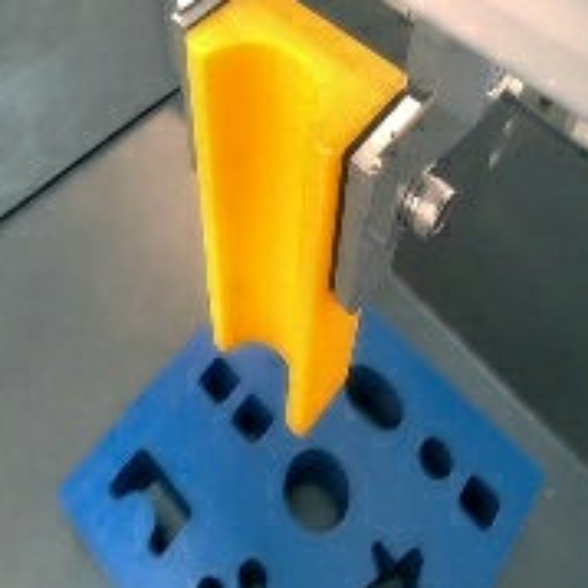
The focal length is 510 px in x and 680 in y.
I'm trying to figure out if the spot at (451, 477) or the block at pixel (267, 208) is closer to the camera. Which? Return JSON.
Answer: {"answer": "block at pixel (267, 208)"}
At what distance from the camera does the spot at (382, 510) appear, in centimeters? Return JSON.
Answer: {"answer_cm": 33}
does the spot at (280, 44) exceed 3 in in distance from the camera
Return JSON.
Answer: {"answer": true}
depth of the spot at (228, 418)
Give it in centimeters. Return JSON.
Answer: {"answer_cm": 35}
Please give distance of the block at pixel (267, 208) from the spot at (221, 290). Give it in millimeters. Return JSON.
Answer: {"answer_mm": 30}
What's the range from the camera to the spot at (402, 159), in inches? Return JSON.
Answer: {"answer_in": 4}
